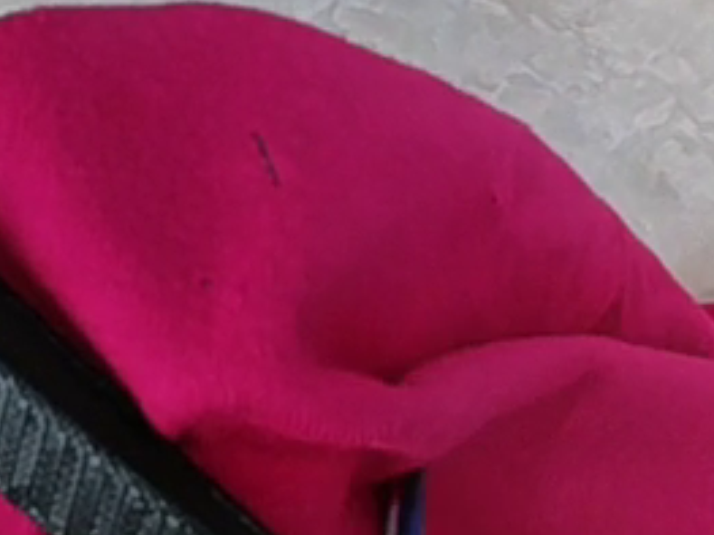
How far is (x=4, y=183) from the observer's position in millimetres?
67

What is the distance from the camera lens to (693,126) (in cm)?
32.3

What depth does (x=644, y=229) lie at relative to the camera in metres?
0.316

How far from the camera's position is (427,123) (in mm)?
96

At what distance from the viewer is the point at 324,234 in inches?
3.06

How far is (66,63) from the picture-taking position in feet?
0.230

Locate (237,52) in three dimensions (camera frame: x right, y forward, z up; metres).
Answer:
(-0.011, 0.081, 0.019)

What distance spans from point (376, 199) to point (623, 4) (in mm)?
292

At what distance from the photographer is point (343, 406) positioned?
0.241 ft

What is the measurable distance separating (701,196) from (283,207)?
0.898ft

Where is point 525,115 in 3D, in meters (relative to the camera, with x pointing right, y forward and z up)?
(0.063, 0.338, 0.056)

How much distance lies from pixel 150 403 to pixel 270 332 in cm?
1.1

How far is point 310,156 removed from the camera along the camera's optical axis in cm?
8.0

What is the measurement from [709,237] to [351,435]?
0.271 metres

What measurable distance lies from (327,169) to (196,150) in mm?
13

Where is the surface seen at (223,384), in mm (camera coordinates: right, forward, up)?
(-10, 67, -9)

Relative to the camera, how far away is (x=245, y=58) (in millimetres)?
81

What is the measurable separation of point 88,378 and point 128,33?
29 mm
